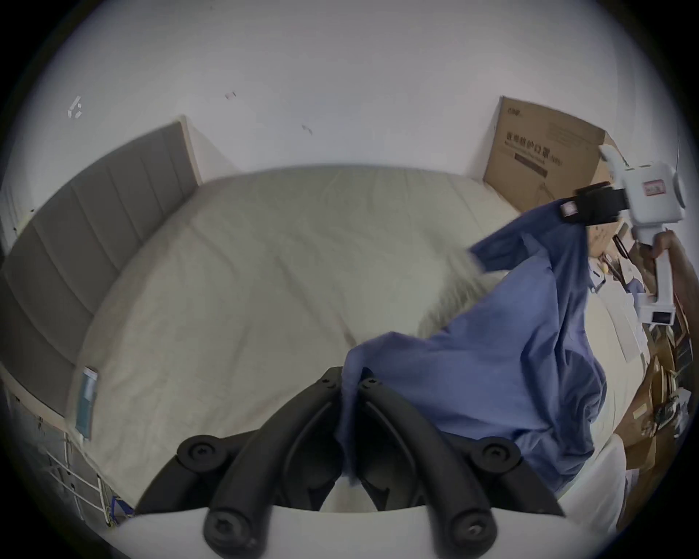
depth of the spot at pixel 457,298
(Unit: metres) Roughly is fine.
Depth: 0.34 m.

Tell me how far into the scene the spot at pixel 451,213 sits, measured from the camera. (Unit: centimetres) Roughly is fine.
Depth: 55 cm.

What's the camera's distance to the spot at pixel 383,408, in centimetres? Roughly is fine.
7 cm, roughly.

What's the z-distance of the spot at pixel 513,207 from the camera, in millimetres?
676 mm, roughly.

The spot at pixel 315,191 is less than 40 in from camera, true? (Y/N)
Y

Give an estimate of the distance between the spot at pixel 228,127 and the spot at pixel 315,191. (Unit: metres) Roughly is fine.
~0.61 m

